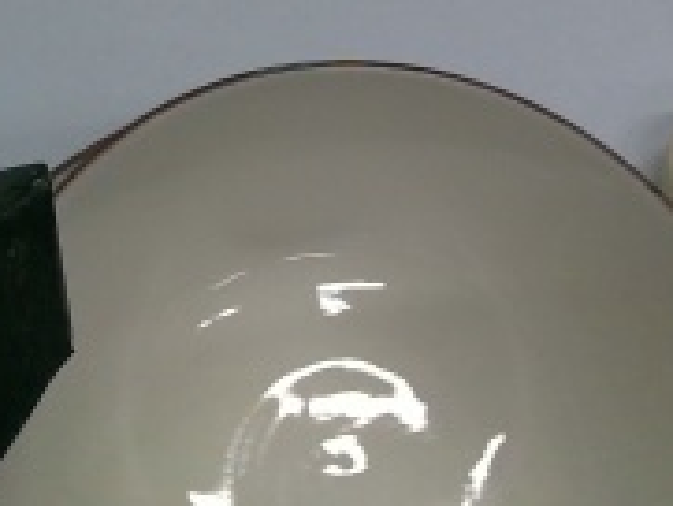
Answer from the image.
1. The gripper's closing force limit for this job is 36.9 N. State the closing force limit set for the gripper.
The closing force limit is 36.9 N.
2. Tell me the distance between the spot at pixel (239, 355) and the point seen at (410, 347). Answer in centimetres.
3.8
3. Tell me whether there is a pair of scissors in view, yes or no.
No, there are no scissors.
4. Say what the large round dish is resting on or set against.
The dish is on a plain pale grey surface.
5. Which one is more distant from the lens: the point seen at (410, 347) or the spot at pixel (325, 83)?
point seen at (410, 347)
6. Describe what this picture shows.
A close view of a glossy beige round dish with a thin brown rim against a pale grey surface, with a dark gripper part at the left edge.
